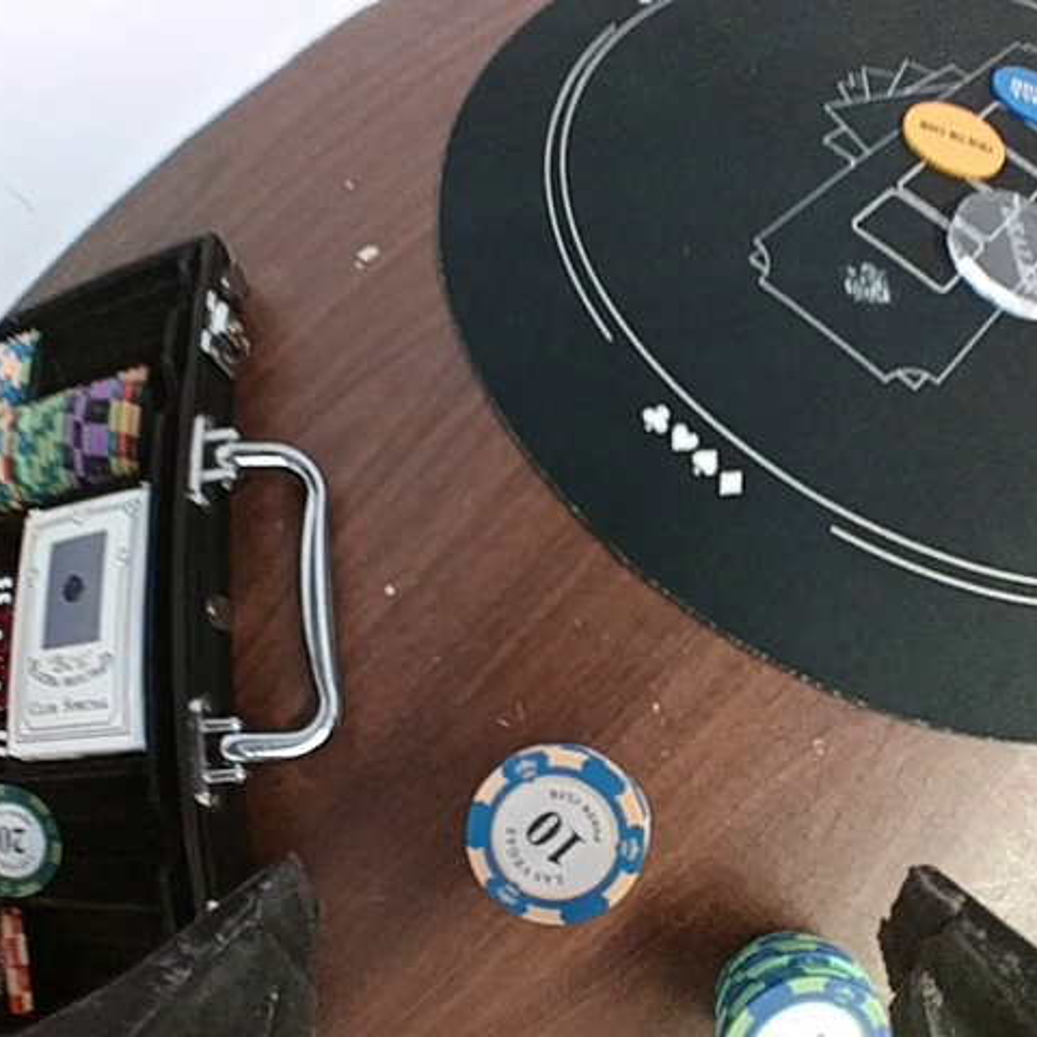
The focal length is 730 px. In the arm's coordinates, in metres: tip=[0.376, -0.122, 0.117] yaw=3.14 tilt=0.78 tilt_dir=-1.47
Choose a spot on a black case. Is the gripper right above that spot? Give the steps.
Black case: pixel (106, 329)
Going straight down, the gripper lands at: (627, 874)
Gap right in the picture ≈ -0.219 m
Gap up in the picture ≈ 0.187 m
Picture right, in the arm's axes = (cos(yaw), sin(yaw)) = (cos(3.14), sin(3.14)) = (-1.000, 0.002)
Picture up, in the arm's axes = (-sin(yaw), cos(yaw)) = (-0.002, -1.000)
Move = gap right · picture right + gap up · picture up = -0.219 · (-1.000, 0.002) + 0.187 · (-0.002, -1.000) = (0.219, -0.187) m
Goal = tip + move = (0.376, -0.122) + (0.219, -0.187) = (0.595, -0.309) m
Length of the move = √(0.219² + (-0.187)²) = 0.288 m
Lined up (within 0.02 m)? 0.288 ≥ 0.02, so no
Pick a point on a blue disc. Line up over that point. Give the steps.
Blue disc: pixel (1033, 96)
Going straight down, the gripper lands at: (627, 874)
Gap right in the picture ≈ 0.210 m
Gap up in the picture ≈ 0.326 m
Picture right, in the arm's axes = (cos(yaw), sin(yaw)) = (cos(3.14), sin(3.14)) = (-1.000, 0.002)
Picture up, in the arm's axes = (-sin(yaw), cos(yaw)) = (-0.002, -1.000)
Move = gap right · picture right + gap up · picture up = 0.210 · (-1.000, 0.002) + 0.326 · (-0.002, -1.000) = (-0.211, -0.326) m
Goal = tip + move = (0.376, -0.122) + (-0.211, -0.326) = (0.165, -0.448) m
Length of the move = √((-0.211)² + (-0.326)²) = 0.388 m
Lined up already (within 0.02 m)? 0.388 ≥ 0.02, so no
